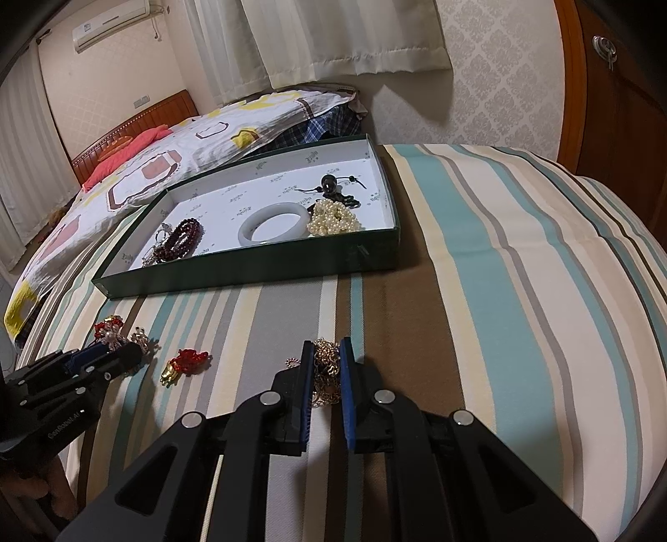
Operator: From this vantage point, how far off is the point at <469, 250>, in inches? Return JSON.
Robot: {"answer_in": 6.6}
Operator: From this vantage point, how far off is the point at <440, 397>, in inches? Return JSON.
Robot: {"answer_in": 4.3}
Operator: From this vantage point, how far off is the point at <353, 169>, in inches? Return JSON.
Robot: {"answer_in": 11.4}
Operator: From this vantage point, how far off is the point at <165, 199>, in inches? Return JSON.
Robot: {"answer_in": 13.6}
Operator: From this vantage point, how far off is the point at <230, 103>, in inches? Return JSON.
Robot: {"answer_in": 47.4}
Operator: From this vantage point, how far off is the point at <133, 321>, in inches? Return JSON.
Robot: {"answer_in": 7.7}
